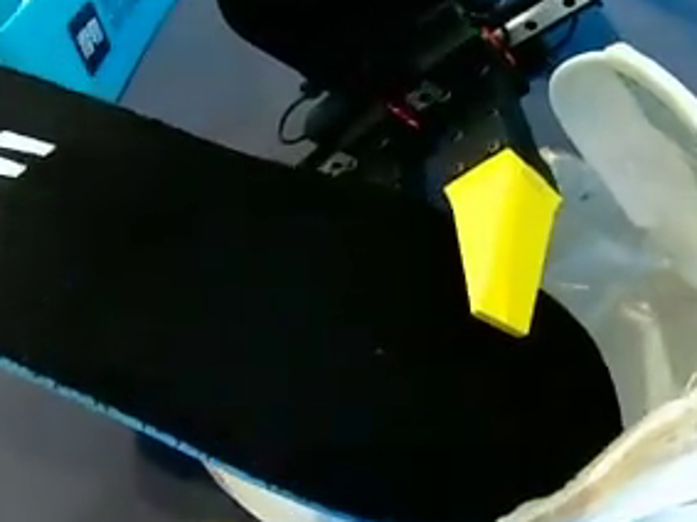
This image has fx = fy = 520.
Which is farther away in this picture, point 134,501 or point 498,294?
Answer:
point 134,501
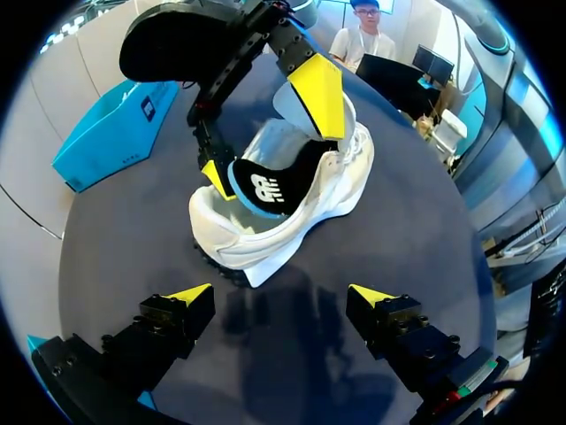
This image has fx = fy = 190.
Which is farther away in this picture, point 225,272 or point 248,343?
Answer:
point 225,272
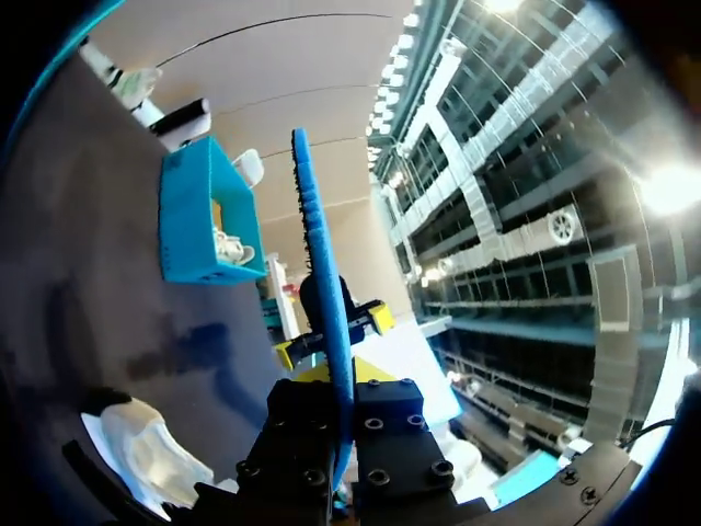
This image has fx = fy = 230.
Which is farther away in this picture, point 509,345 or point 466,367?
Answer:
point 466,367
